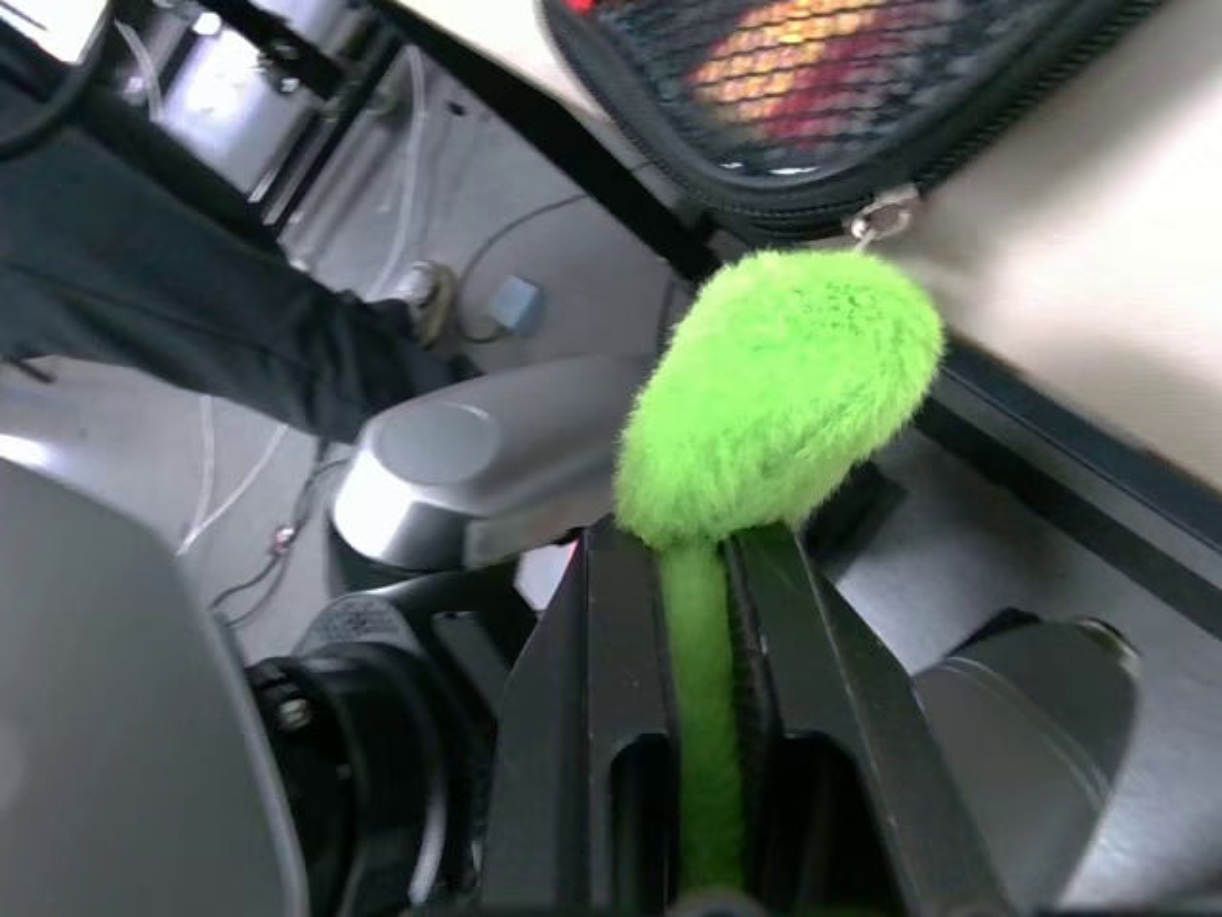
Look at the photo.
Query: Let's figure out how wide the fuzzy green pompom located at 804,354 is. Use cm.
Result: 2.3 cm
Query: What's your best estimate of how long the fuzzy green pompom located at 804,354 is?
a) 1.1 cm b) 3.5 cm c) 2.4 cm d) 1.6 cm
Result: b
